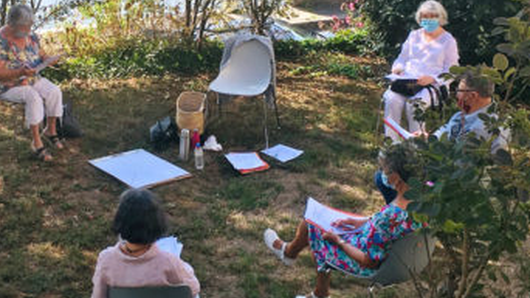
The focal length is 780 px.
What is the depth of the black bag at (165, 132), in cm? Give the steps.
Opposite edges: (164, 116), (164, 148)
Actual span ≈ 23.9 cm
Apparent span = 148 - 116 = 32 px
Distance from the camera = focal length · actual span / apparent span = 780 · 23.9 / 32 = 582.6 cm
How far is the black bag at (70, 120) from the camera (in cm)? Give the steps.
Opposite edges: (64, 101), (76, 138)
Actual span ≈ 29.4 cm
Apparent span = √((76 - 64)² + (138 - 101)²) = 39 px
Distance from the camera = focal length · actual span / apparent span = 780 · 29.4 / 39 = 588.0 cm
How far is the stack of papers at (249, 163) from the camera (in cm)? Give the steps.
Opposite edges: (228, 163), (267, 162)
Actual span ≈ 27.7 cm
Apparent span = √((267 - 228)² + (163 - 162)²) = 39 px
Distance from the camera = focal length · actual span / apparent span = 780 · 27.7 / 39 = 554.0 cm
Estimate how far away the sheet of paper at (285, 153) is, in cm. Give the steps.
Opposite edges: (262, 150), (303, 154)
Actual span ≈ 30.5 cm
Apparent span = √((303 - 262)² + (154 - 150)²) = 41 px
Distance from the camera = focal length · actual span / apparent span = 780 · 30.5 / 41 = 580.2 cm
